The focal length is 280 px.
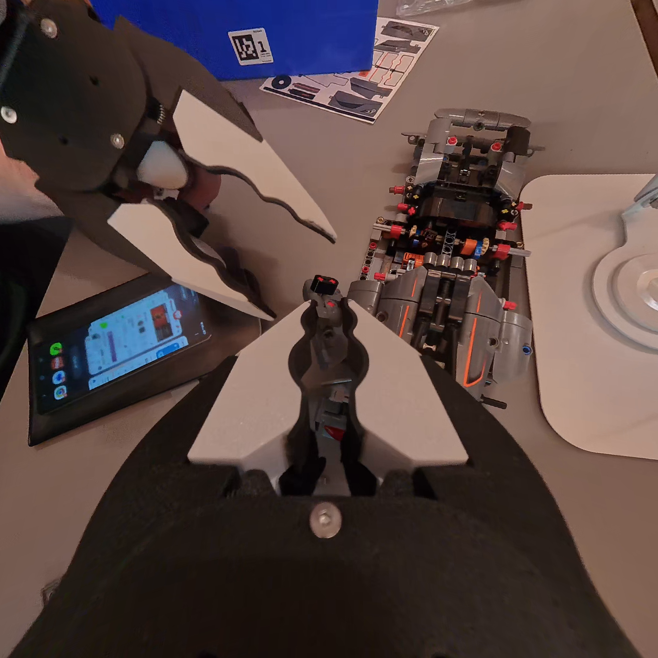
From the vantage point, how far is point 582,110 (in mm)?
265

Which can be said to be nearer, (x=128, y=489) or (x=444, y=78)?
(x=128, y=489)

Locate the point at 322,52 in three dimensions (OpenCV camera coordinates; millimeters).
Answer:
(-7, -298, 298)

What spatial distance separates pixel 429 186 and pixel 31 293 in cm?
43.1

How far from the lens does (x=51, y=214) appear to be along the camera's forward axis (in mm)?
237

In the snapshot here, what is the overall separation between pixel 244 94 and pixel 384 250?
0.27 metres

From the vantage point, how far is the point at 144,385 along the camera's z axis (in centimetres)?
21.8

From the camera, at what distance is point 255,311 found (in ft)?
0.59

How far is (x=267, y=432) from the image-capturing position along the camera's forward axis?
69 mm

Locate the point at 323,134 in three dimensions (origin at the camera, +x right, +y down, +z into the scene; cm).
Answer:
(-0.6, -20.7, 29.3)

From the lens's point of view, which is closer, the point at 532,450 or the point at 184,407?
the point at 184,407

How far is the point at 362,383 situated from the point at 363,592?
0.158 ft

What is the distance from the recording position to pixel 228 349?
0.716ft

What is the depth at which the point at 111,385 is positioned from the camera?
0.721 feet

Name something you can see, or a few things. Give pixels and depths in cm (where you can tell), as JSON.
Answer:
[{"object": "half-built lego car", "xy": [452, 256]}, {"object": "phone", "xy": [117, 349], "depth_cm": 22.7}, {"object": "sticker sheet", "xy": [349, 82], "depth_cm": 31.2}, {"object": "blue box", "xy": [249, 35], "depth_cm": 28.7}, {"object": "long grey lego sub-assembly", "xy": [327, 356], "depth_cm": 15.4}]

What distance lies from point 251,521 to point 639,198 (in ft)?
1.07

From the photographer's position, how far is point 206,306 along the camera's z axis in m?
0.23

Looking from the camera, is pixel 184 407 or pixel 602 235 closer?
pixel 184 407
